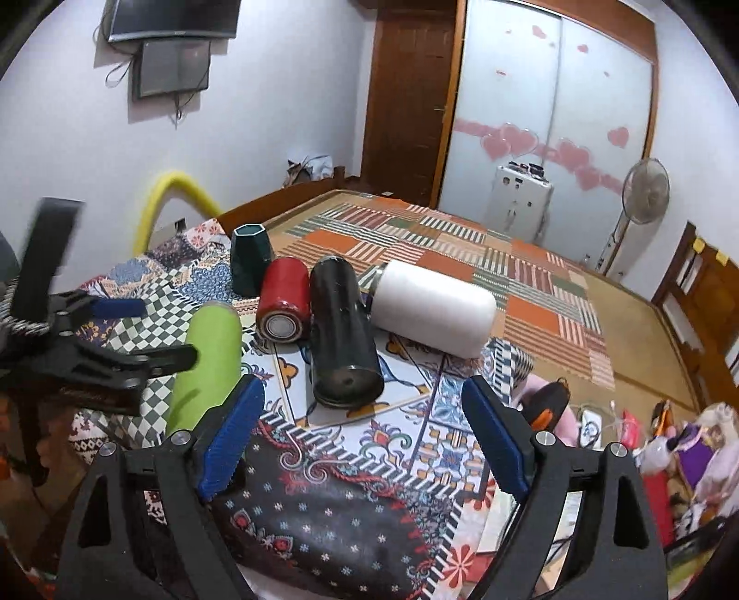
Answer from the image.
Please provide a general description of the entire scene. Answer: The photo shows a room in which several cylindrical containers, coloured green, dark teal, red, black and white, rest on a surface covered with patterned fabric. Black gripper jaws with blue pads extend into the foreground, and assorted items are piled at the right. A door, a sliding wardrobe decorated with hearts and a standing fan are visible in the background.
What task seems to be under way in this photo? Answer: It seems that grippers are being used to handle or arrange the cylindrical containers on the patterned surface.
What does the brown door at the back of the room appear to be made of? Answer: The door appears to be made of wood.
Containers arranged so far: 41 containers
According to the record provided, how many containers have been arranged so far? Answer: According to the record, 41 containers have been arranged so far.
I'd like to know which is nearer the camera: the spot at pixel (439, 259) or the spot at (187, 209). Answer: the spot at pixel (439, 259)
